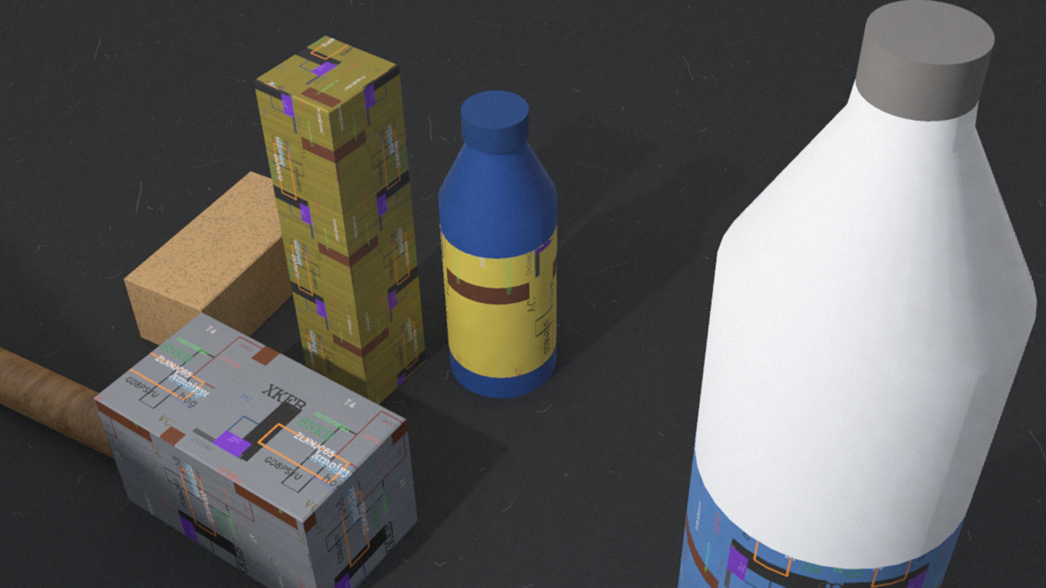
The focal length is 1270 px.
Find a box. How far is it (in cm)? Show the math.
Pixel: (261, 458)
Opposite edges: (111, 384), (402, 537)
Size in the image = √((402 - 111)² + (537 - 384)²) = 329 px
Actual size ≈ 14.4 cm
Distance from the camera = focal length · actual size / size in the image = 1270 · 14.4 / 329 = 55.6 cm
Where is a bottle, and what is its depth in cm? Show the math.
Pixel: (862, 332)
Opposite edges: (714, 283), (1034, 321)
Size in the image = √((1034 - 714)² + (321 - 283)²) = 322 px
Actual size ≈ 8.5 cm
Distance from the camera = focal length · actual size / size in the image = 1270 · 8.5 / 322 = 33.5 cm
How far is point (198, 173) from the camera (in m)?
0.786
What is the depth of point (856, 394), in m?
0.329
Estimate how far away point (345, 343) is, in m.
0.611
